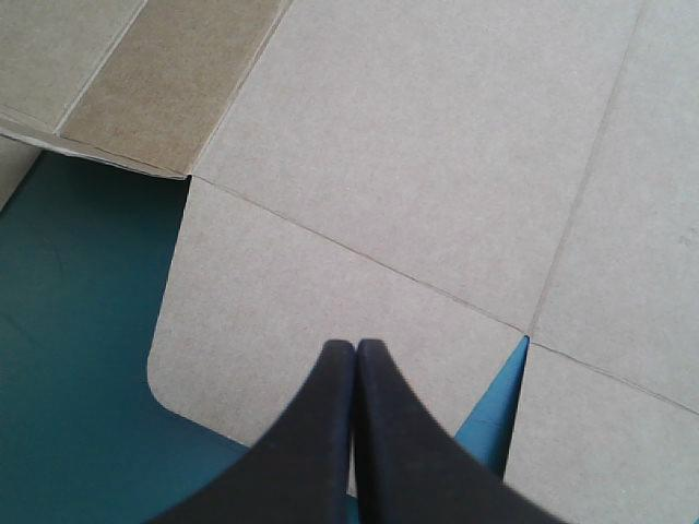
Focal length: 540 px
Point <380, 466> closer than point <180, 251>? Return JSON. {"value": true}
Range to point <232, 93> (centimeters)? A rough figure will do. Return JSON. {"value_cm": 31}
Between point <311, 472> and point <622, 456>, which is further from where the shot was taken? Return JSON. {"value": "point <622, 456>"}
